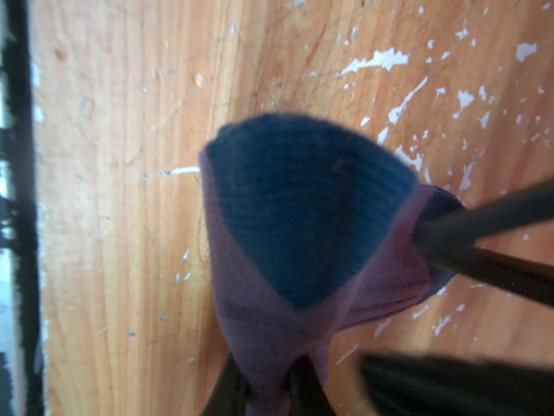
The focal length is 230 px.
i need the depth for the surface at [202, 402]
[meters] 0.114 m.
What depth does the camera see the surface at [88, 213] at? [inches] Approximately 3.0 in.
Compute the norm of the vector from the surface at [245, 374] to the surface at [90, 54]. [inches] Estimated: 3.9 in.
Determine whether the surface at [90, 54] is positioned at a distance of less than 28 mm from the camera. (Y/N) N
